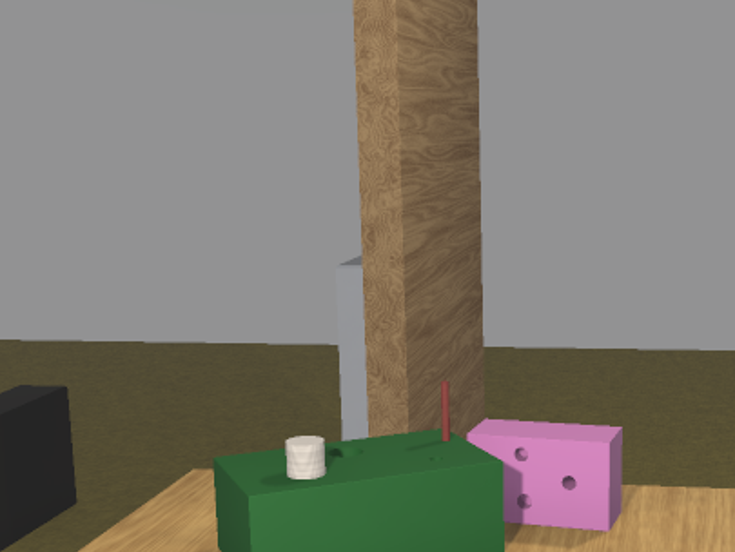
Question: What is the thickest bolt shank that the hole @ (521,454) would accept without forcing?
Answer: 1.2 centimeters.

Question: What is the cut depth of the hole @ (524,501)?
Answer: 1.3 centimeters.

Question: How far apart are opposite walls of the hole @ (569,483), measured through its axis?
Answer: 1.2 centimeters.

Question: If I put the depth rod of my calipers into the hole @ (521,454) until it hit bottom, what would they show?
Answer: 1.4 centimeters.

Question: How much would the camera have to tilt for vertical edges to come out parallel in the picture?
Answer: 7°.

